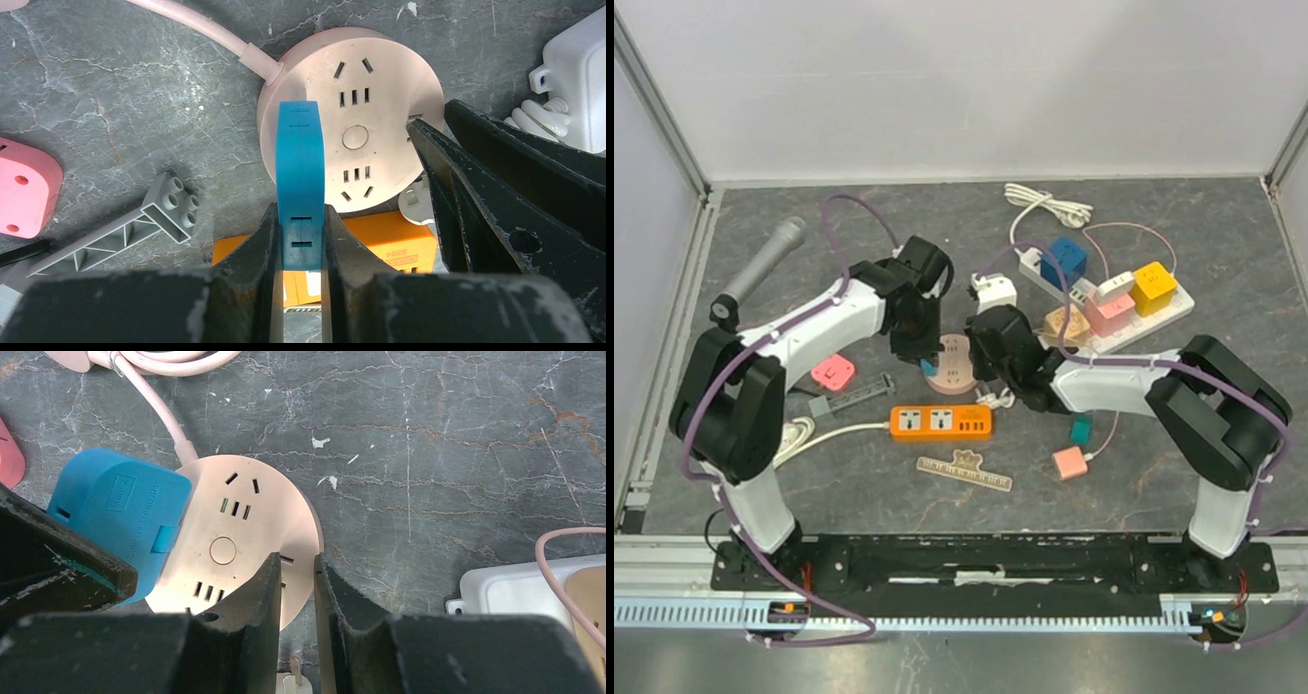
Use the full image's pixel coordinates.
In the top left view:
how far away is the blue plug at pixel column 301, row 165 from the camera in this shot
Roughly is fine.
10 cm.
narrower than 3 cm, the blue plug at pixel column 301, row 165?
Yes.
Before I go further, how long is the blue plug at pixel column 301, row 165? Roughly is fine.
7 cm.
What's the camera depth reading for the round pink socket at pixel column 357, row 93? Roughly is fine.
15 cm.
